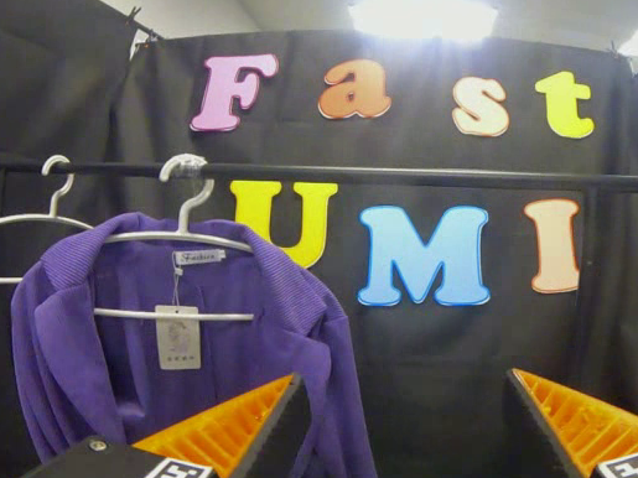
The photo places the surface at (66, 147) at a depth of 114 cm.
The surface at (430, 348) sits 104 cm from the camera.
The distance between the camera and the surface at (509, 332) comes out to 100 cm.
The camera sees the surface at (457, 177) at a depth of 34 cm.
